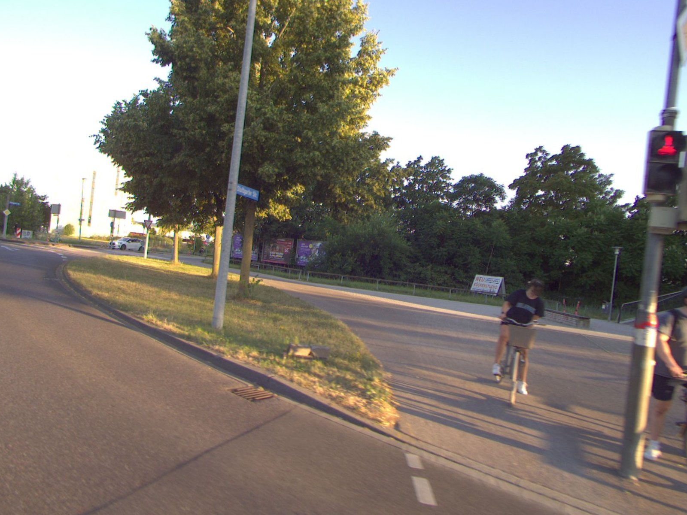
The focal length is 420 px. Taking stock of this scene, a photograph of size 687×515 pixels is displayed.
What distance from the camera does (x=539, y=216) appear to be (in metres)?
48.0

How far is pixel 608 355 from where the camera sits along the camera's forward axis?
11.0 m

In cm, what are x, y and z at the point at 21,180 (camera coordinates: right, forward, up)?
(-3985, 5187, 922)

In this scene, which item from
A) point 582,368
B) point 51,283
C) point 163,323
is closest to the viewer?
point 163,323

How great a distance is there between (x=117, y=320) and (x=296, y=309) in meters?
6.07

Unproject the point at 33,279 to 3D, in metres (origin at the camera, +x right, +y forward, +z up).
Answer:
(-9.30, 12.50, -0.63)

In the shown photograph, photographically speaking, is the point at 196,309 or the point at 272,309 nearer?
the point at 196,309

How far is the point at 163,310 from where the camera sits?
9.10 metres

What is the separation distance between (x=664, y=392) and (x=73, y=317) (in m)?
8.95

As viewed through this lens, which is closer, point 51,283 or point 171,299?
point 171,299

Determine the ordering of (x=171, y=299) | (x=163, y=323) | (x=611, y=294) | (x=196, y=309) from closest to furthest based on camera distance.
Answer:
(x=163, y=323), (x=196, y=309), (x=171, y=299), (x=611, y=294)

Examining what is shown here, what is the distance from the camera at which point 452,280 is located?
3832cm

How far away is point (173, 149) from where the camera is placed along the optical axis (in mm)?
12563

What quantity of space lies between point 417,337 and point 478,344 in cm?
150

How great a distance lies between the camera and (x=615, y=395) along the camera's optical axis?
6.99m

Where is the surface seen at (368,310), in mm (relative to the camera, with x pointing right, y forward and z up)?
(909, 15807, -1908)

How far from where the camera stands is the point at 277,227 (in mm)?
43827

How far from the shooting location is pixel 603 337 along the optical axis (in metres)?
15.3

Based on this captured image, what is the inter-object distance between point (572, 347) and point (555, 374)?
14.9 ft

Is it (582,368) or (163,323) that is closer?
(163,323)

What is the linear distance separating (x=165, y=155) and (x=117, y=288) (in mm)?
3956

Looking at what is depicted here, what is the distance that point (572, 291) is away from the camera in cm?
4047

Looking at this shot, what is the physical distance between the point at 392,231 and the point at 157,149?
28111 millimetres
